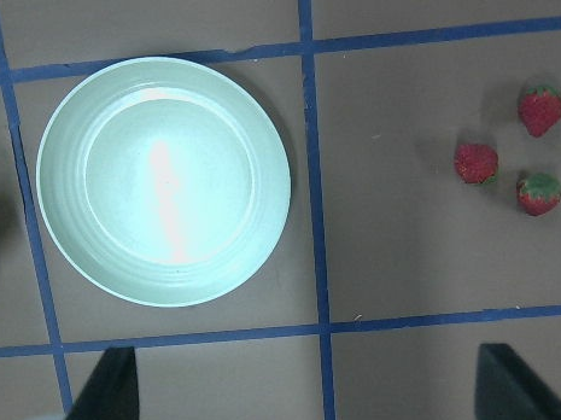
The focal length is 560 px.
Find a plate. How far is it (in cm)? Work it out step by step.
Location: (163, 174)
Endpoints: (38, 151), (287, 213)
Size in pixels = sqrt((287 - 38)^2 + (213 - 151)^2) = 257 px
Actual size: about 19.6 cm
Depth = focal length * actual size / size in pixels = 560 * 19.6 / 257 = 42.7 cm
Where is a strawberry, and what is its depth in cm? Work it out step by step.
Location: (541, 104)
Endpoints: (524, 92), (554, 122)
Size in pixels = sqrt((554 - 524)^2 + (122 - 92)^2) = 42 px
Actual size: about 3.1 cm
Depth = focal length * actual size / size in pixels = 560 * 3.1 / 42 = 41.3 cm
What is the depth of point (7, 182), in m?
0.46
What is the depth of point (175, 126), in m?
0.44
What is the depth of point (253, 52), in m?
0.43
